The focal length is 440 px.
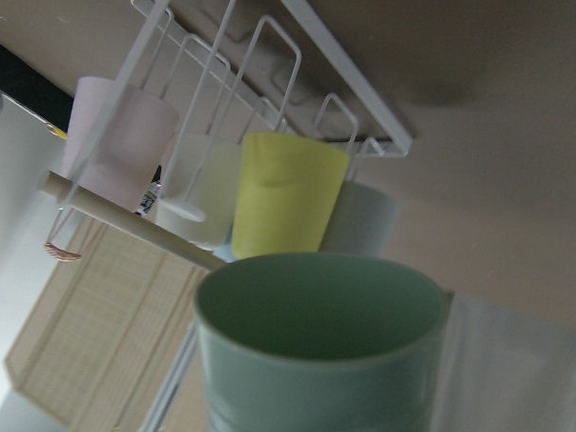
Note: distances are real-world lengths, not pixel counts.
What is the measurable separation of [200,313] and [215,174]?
0.746 ft

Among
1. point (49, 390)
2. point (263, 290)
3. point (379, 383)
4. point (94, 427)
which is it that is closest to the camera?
point (379, 383)

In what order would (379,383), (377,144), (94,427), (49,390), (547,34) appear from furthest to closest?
(49,390), (94,427), (377,144), (547,34), (379,383)

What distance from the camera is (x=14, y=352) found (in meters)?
2.043

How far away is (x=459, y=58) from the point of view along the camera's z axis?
0.281 metres

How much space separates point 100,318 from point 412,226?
5.133 ft

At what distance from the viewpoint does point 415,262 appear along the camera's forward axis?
78.3cm

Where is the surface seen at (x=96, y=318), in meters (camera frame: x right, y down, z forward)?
(-0.786, 0.420, 1.813)

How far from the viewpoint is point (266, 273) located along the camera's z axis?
158mm

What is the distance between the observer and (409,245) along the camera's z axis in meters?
0.698

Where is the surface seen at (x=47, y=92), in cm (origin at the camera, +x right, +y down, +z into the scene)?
(-34.0, -17.4, 62.0)

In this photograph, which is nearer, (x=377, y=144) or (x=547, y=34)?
(x=547, y=34)

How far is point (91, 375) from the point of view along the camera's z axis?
66.18 inches

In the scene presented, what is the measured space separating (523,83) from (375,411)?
251mm

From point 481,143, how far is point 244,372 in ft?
1.042

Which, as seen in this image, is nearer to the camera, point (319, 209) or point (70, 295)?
point (319, 209)

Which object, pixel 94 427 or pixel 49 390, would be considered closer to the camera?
pixel 94 427

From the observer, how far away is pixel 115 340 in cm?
168.6

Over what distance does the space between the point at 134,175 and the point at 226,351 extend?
0.750 ft

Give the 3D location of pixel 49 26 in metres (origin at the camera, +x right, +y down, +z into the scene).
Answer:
(-0.248, -0.197, 0.454)

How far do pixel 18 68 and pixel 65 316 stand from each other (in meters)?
1.608

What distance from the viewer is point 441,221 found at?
0.552m

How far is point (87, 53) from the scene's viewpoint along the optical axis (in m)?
0.486
